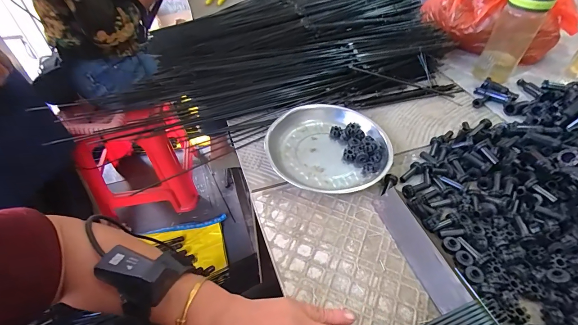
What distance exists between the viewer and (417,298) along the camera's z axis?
320 mm

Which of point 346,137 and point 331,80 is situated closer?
point 346,137

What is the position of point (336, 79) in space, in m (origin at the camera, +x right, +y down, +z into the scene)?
(0.091, -0.159, 0.569)

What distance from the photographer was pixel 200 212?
1336mm

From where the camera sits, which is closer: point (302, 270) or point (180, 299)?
point (180, 299)

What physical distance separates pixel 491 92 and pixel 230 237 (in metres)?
1.04

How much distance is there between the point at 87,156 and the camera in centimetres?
107.5

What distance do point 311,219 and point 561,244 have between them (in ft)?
0.95

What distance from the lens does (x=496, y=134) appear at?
473mm

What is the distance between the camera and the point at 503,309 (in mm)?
304

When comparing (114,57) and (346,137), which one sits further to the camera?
(114,57)

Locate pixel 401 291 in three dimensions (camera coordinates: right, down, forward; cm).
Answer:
(12.4, 14.2, 32.6)

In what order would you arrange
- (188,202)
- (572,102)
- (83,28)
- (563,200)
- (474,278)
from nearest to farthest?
1. (474,278)
2. (563,200)
3. (572,102)
4. (83,28)
5. (188,202)

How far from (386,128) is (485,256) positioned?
0.25 m

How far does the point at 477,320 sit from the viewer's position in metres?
0.28

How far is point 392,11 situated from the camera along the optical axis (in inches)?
24.09

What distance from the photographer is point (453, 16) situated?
2.274ft

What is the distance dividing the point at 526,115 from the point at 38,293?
0.74 meters

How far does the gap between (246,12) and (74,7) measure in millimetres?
567

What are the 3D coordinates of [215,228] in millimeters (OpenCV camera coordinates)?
(-310, 281, 1251)

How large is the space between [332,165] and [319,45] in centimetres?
27.8

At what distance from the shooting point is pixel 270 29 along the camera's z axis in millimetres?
590

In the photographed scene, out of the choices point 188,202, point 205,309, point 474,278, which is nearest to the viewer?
point 205,309
